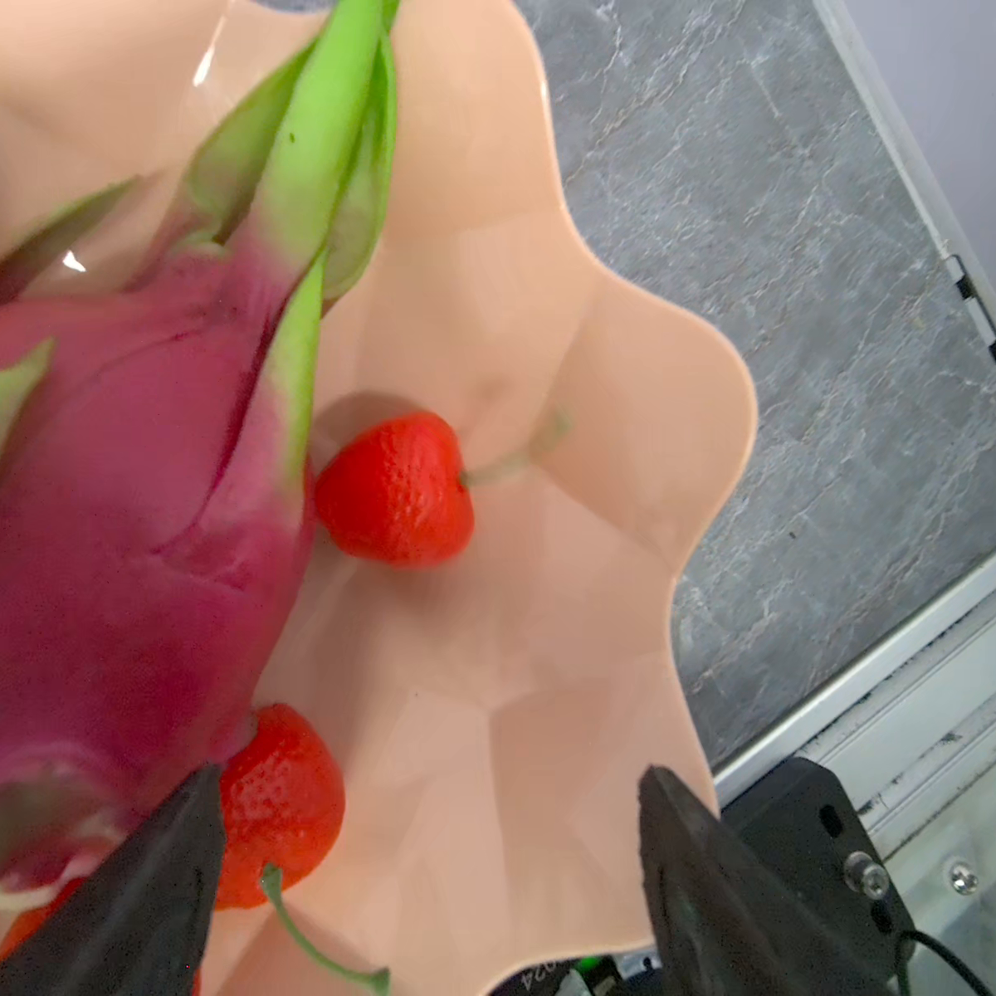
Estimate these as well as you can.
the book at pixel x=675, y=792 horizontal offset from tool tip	Not in view
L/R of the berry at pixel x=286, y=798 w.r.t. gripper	Left
